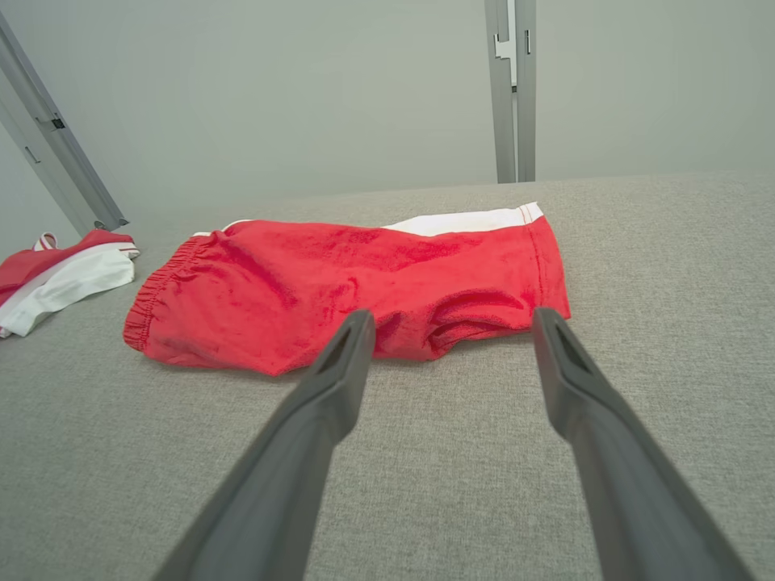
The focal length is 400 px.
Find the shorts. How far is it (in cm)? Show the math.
Pixel: (341, 274)
Endpoints: (132, 305), (565, 278)
Apparent size = sqrt((565 - 132)**2 + (305 - 278)**2) = 434 px
Actual size ~ 31.1 cm
Depth = focal length * actual size / apparent size = 400 * 31.1 / 434 = 28.7 cm
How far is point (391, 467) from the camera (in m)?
0.210
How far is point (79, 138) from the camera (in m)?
0.907
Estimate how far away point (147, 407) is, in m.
0.267
